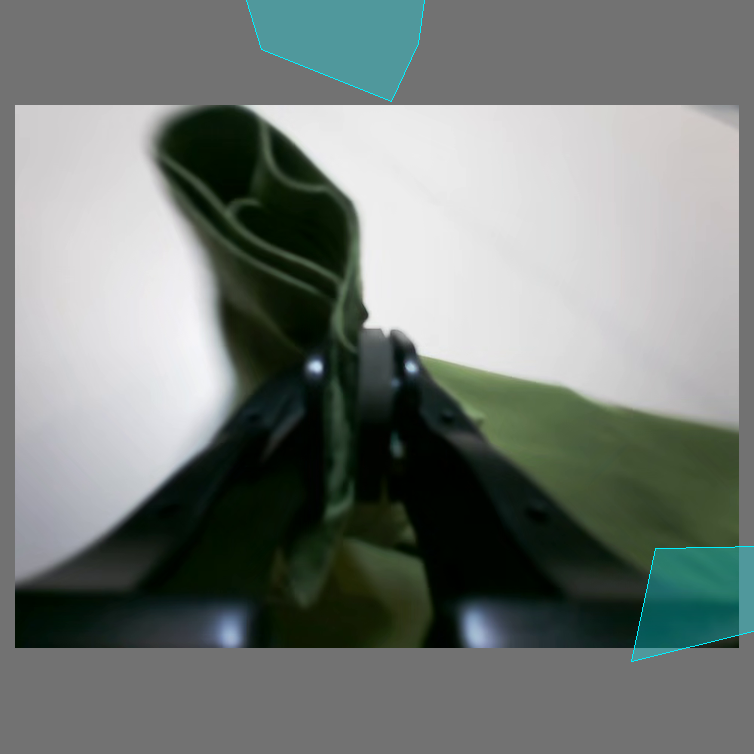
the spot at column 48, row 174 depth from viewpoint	26.0 cm.
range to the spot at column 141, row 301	23.3 cm.
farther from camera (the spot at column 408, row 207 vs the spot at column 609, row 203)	The spot at column 609, row 203.
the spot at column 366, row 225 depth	29.7 cm.
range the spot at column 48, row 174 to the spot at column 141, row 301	12.6 cm.
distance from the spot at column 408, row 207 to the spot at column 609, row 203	18.5 cm.
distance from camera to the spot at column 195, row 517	5.8 cm.
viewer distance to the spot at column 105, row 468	18.9 cm.
